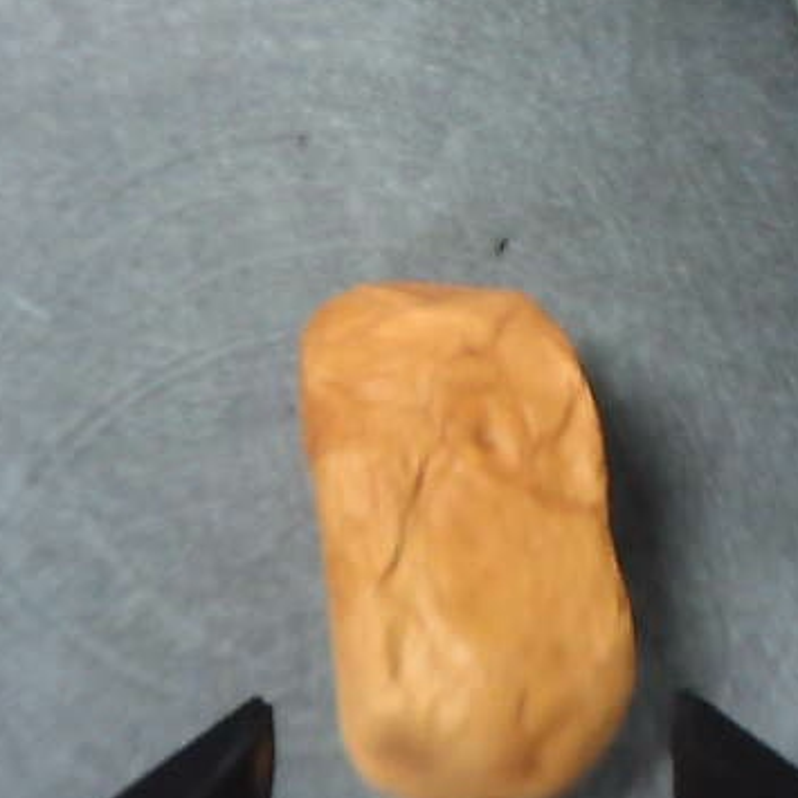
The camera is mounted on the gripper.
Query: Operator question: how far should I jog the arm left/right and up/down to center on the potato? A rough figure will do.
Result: left 0 cm, up 1 cm
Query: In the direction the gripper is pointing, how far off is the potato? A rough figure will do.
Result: 3 cm
